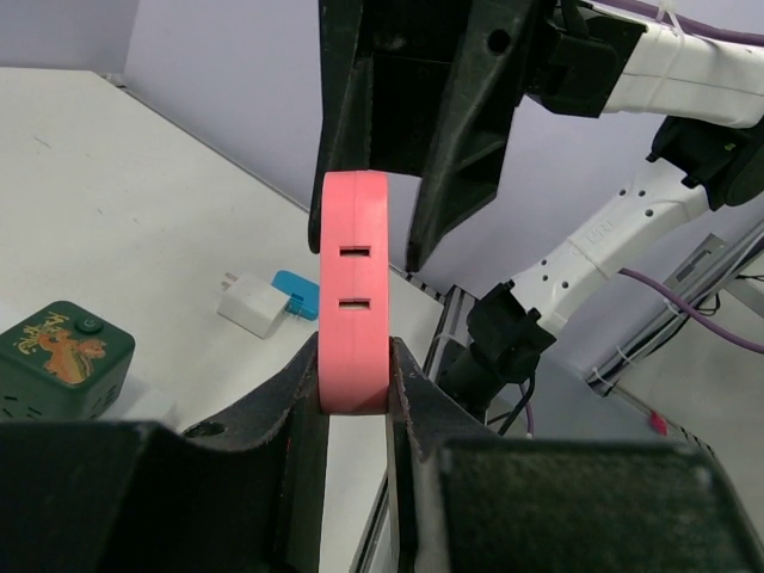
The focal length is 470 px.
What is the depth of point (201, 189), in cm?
64.8
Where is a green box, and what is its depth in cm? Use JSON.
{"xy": [57, 355], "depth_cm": 25.7}
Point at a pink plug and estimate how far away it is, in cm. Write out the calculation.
Location: (355, 290)
Edges: (320, 293), (388, 293)
Size in the image = 388 - 320 = 68 px
Actual size ~ 1.6 cm
Depth = focal length * actual size / size in the image = 470 * 1.6 / 68 = 11.1 cm
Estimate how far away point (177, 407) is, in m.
0.37
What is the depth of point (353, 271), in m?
0.11
